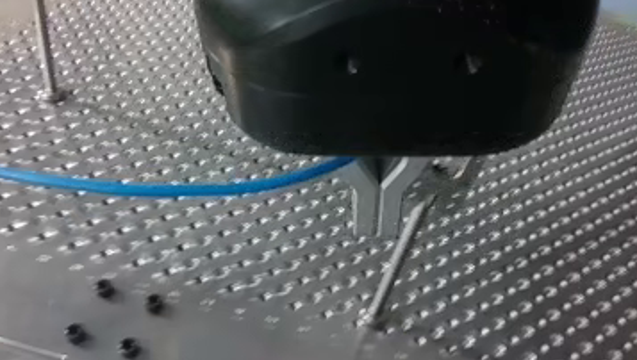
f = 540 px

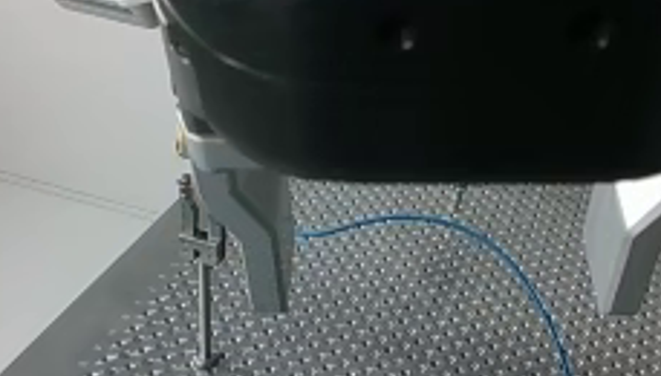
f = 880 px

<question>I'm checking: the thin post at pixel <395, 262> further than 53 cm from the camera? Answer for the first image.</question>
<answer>No</answer>
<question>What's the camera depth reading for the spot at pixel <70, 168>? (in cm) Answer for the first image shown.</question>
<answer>38.3 cm</answer>
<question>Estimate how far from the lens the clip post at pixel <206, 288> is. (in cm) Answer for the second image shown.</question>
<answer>65.3 cm</answer>
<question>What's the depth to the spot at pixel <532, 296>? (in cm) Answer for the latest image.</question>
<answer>79.1 cm</answer>
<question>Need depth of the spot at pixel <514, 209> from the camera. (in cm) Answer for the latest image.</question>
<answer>91.4 cm</answer>
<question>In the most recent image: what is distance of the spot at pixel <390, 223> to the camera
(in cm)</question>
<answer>87.7 cm</answer>
